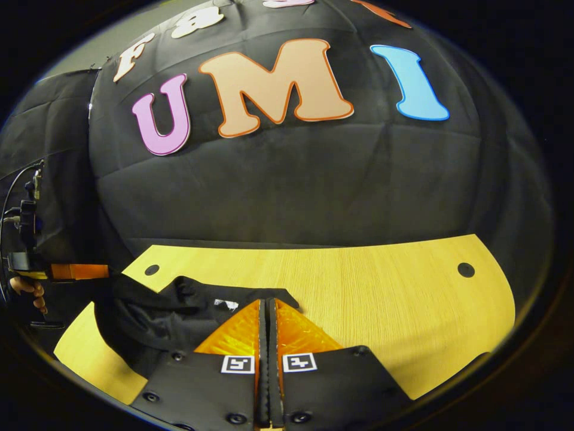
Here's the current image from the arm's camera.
Prompt: Is pixel x=250, y=358 at less than 0.1 m from the camera?
Response: Yes

Prompt: How far from pixel x=282, y=182 is pixel x=315, y=142?
Response: 0.148 m

Prompt: Checking: how far is pixel x=342, y=293 from my camera right now?
Response: 0.329 m

